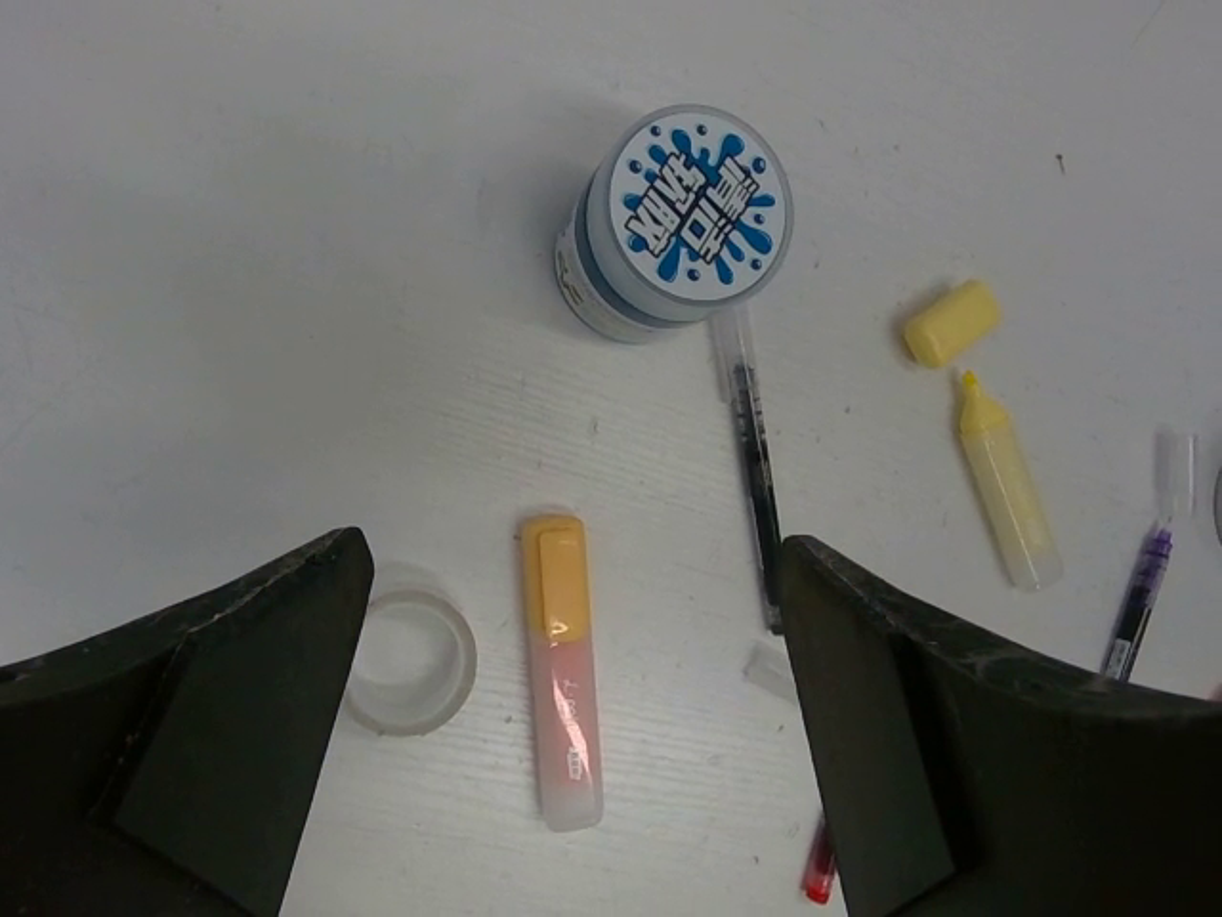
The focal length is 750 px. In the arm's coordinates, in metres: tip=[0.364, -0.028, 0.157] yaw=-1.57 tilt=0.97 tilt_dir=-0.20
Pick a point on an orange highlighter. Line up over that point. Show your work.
Orange highlighter: at (554, 539)
Going straight down, the gripper lands at: (480, 528)
Error right in the picture ≈ 0.025 m
Error up in the picture ≈ -0.004 m
Picture right, in the arm's axes = (cos(yaw), sin(yaw)) = (cos(-1.57), sin(-1.57)) = (0.001, -1.000)
Picture up, in the arm's axes = (-sin(yaw), cos(yaw)) = (1.000, 0.001)
Move = error right × picture right + error up × picture up = 0.025 × (0.001, -1.000) + (-0.004) × (1.000, 0.001) = (-0.004, -0.025) m
New position = tip + move = (0.364, -0.028) + (-0.004, -0.025) = (0.360, -0.053) m
Length of the move = √((-0.004)² + (-0.025)²) = 0.025 m
Already lined up (within 0.02 m)? 0.025 ≥ 0.02, so no
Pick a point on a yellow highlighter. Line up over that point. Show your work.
Yellow highlighter: at (986, 430)
Going straight down, the gripper lands at: (480, 528)
Error right in the picture ≈ 0.217 m
Error up in the picture ≈ 0.042 m
Picture right, in the arm's axes = (cos(yaw), sin(yaw)) = (cos(-1.57), sin(-1.57)) = (0.001, -1.000)
Picture up, in the arm's axes = (-sin(yaw), cos(yaw)) = (1.000, 0.001)
Move = error right × picture right + error up × picture up = 0.217 × (0.001, -1.000) + 0.042 × (1.000, 0.001) = (0.042, -0.217) m
New position = tip + move = (0.364, -0.028) + (0.042, -0.217) = (0.406, -0.245) m
Length of the move = √(0.042² + (-0.217)²) = 0.221 m
Already lined up (within 0.02 m)? 0.221 ≥ 0.02, so no
